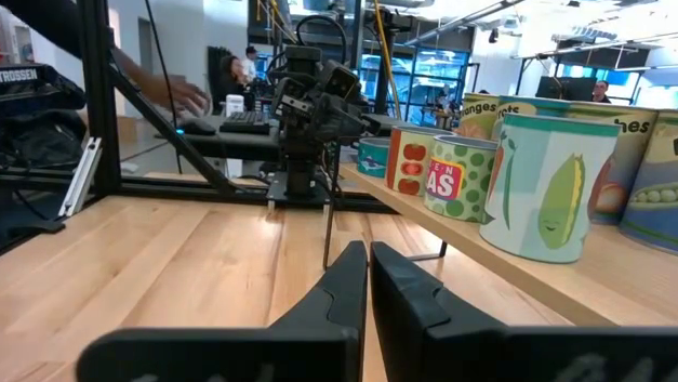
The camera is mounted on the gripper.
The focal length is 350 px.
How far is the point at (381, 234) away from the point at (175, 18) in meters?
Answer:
Close to 4.508 m.
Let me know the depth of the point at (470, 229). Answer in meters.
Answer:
Approximately 0.261 m.
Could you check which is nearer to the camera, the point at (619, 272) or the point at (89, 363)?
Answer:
That would be the point at (89, 363).
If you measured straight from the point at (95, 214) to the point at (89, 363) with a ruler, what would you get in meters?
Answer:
0.652 m or so.
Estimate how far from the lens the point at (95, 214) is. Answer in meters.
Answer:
0.568 m, roughly.
